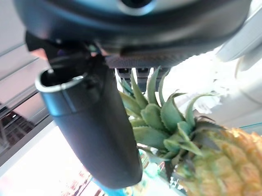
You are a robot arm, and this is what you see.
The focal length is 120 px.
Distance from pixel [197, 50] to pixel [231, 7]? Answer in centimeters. Roughly 1.8 cm in a straight line.
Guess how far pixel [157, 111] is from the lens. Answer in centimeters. Depth: 12.5 cm.
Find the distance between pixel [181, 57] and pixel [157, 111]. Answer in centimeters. Just about 7.0 cm.
